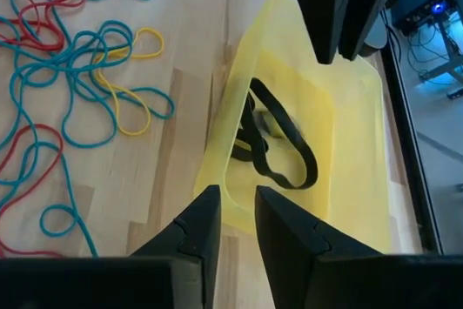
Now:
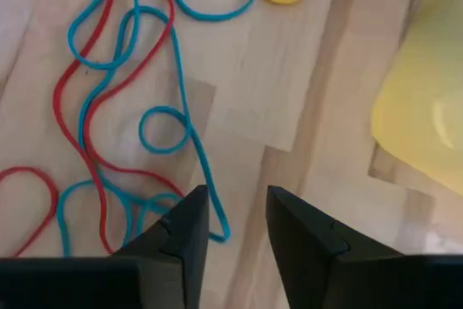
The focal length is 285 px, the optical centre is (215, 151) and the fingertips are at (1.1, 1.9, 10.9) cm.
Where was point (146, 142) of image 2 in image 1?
[45, 229]
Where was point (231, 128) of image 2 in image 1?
[105, 213]
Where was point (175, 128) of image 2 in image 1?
[66, 218]
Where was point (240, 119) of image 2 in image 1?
[111, 207]
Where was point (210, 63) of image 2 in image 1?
[89, 173]
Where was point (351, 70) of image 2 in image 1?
[178, 169]
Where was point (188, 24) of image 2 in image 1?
[73, 150]
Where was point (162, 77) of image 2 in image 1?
[55, 186]
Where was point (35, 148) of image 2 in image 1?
out of view
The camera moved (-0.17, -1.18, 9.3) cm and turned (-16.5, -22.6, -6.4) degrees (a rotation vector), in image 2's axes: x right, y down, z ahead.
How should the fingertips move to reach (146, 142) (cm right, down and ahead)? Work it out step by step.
Same point in image 1: (45, 229)
Lens distortion: small, but there's too little parallax to triangulate reliably
Estimated depth ≈ 12.4 cm
Right of the camera = (x - centre x) · depth / focal length = (146 - 215) · 12.4 / 285 = -3.0 cm
Down from the camera = (y - centre y) · depth / focal length = (142 - 151) · 12.4 / 285 = -0.4 cm
From the fingertips = (right, down, depth) - fingertips = (-3.0, -0.4, 12.4) - (1.1, 1.9, 10.9) = (-4.1, -2.3, 1.5) cm
Would the fingertips close on that exact spot? no
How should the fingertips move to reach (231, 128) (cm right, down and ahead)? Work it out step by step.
Same point in image 1: (105, 213)
Lens distortion: small
Without the rotation = (105, 213) rotated by (16.5, 22.6, 6.4) degrees = (222, 122)
Parallax in x = 222 - 231 = -9 px, too small to triangulate
Estimated depth ≈ 13.7 cm
Right of the camera = (x - centre x) · depth / focal length = (231 - 215) · 13.7 / 285 = 0.8 cm
Down from the camera = (y - centre y) · depth / focal length = (128 - 151) · 13.7 / 285 = -1.1 cm
From the fingertips = (right, down, depth) - fingertips = (0.8, -1.1, 13.7) - (1.1, 1.9, 10.9) = (-0.3, -3.0, 2.8) cm
Would the fingertips close on that exact spot? no
